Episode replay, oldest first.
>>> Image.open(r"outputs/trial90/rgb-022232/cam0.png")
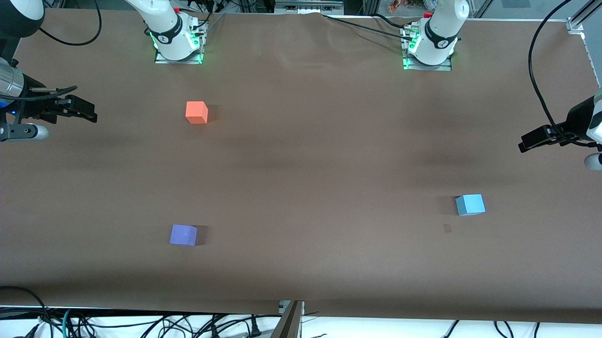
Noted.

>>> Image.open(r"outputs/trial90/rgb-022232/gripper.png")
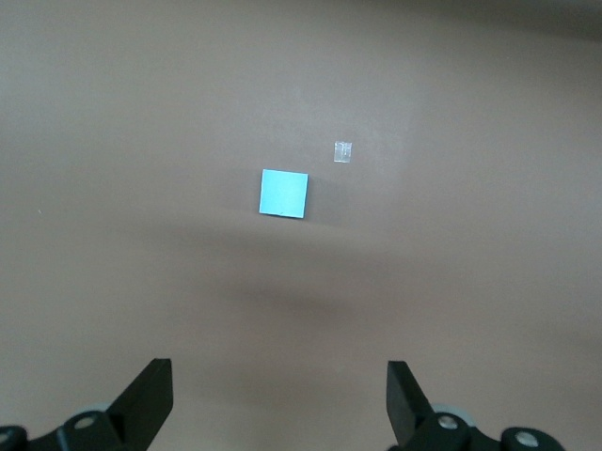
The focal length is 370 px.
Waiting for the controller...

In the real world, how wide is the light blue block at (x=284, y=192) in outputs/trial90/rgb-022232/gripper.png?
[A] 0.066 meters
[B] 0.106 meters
A
